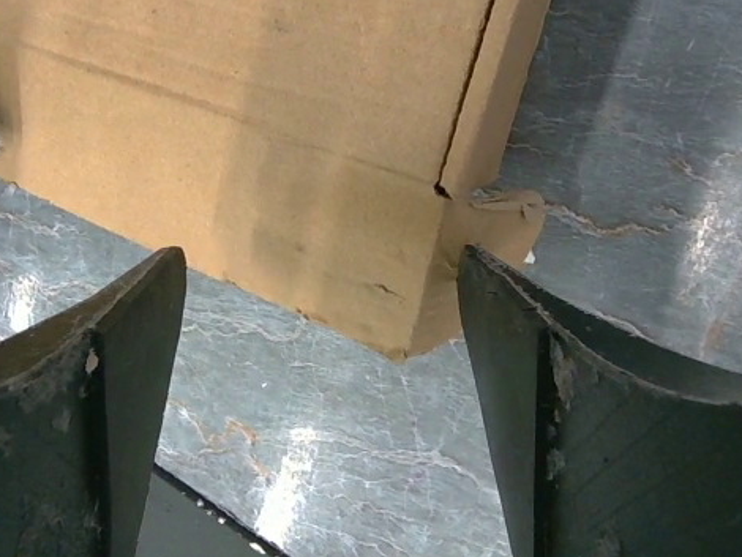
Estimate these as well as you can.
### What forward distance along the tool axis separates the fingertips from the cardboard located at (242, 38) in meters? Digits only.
0.047

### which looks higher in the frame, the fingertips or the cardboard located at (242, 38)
the cardboard located at (242, 38)

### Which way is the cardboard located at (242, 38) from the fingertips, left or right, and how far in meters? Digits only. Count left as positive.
0.019

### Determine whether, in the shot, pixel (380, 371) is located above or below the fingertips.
below

